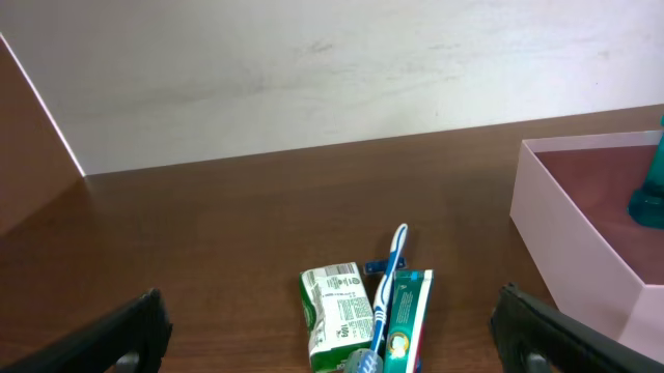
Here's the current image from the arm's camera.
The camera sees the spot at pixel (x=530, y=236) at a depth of 32.0cm.
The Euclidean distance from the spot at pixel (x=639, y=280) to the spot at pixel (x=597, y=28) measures 51.5cm.
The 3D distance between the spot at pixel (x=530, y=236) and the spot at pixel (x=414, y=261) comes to 11.2cm.
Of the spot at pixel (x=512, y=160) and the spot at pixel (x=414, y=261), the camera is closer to the spot at pixel (x=414, y=261).
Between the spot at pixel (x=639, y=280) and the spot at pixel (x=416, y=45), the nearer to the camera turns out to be the spot at pixel (x=639, y=280).
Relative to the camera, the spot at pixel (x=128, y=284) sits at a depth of 37.5cm.
